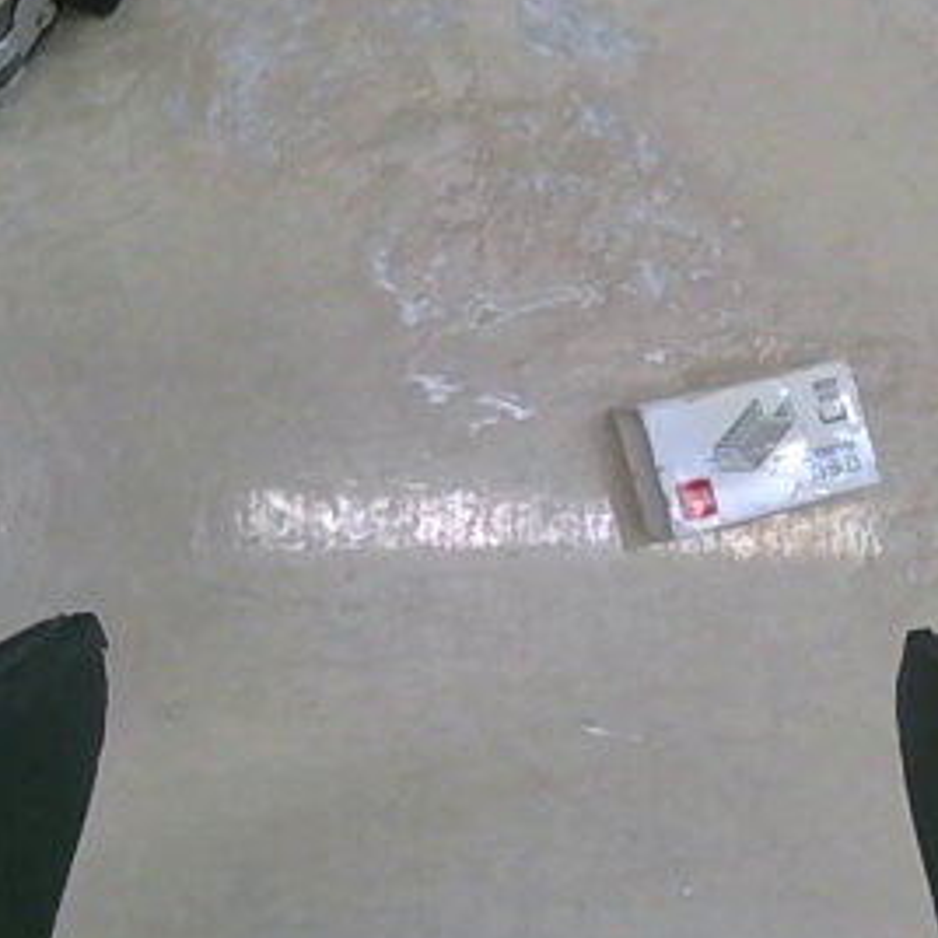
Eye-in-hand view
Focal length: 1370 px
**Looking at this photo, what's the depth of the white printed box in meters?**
0.309

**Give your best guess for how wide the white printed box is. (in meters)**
0.030

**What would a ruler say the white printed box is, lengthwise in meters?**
0.056

